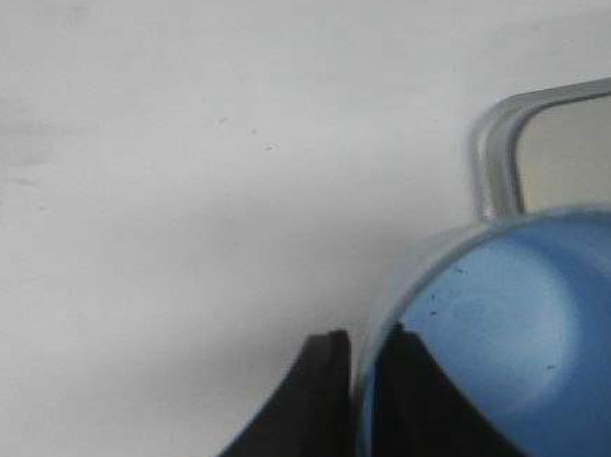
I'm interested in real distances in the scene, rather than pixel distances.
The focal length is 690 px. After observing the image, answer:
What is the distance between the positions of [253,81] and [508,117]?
0.104 metres

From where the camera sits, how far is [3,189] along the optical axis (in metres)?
0.277

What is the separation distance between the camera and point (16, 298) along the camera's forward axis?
276 millimetres

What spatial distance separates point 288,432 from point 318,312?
0.198 m

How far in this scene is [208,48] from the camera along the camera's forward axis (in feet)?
0.939

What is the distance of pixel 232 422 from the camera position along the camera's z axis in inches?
11.02

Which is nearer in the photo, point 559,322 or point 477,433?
point 477,433

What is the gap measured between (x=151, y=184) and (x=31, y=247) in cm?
5.1

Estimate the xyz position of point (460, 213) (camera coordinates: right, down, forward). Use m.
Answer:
(0.066, -0.006, 0.291)

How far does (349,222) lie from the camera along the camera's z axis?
0.944ft

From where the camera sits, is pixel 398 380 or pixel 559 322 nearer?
pixel 398 380

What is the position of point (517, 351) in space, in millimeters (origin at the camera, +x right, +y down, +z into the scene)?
(58, 34, 186)

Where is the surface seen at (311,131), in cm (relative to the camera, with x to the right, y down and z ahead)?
(0.2, -4.0, 28.8)

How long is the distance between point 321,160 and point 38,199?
0.111m

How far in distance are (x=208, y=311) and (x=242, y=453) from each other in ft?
0.662

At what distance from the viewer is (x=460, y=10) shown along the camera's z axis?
295 mm

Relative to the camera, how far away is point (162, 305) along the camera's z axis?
0.280 meters

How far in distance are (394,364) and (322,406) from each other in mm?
18

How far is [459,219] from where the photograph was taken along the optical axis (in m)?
0.291

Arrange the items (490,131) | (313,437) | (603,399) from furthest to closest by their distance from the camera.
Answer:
(490,131)
(603,399)
(313,437)

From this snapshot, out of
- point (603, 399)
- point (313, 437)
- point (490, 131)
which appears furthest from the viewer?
point (490, 131)

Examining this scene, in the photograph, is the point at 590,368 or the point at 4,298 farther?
the point at 4,298

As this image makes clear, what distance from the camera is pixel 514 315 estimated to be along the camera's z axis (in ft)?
0.611
